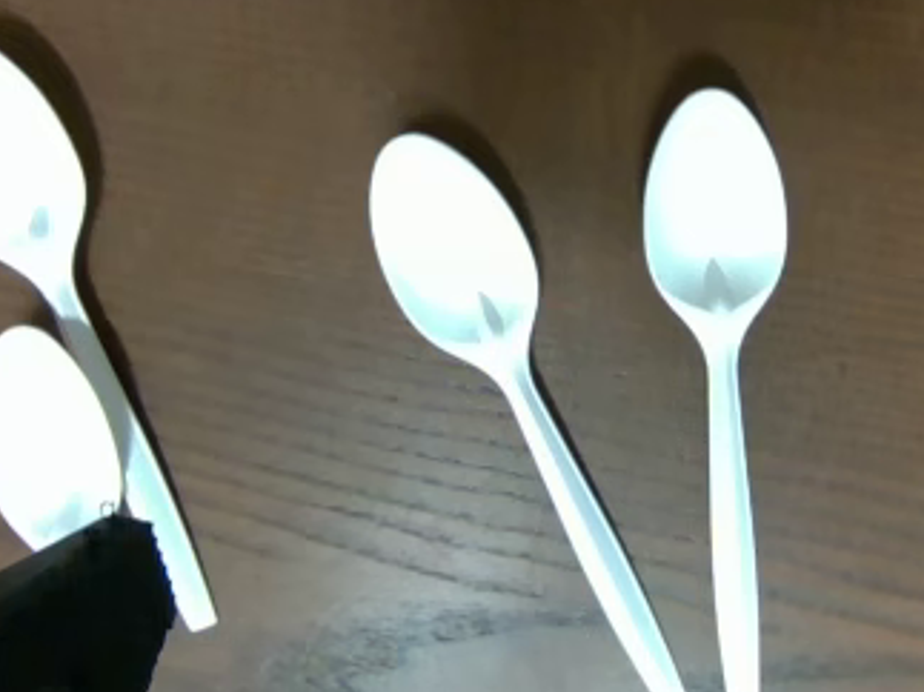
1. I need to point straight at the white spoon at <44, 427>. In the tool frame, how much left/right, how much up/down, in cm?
Left by 14.1 cm, down by 7.7 cm.
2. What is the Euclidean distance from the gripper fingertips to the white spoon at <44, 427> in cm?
20.2 cm.
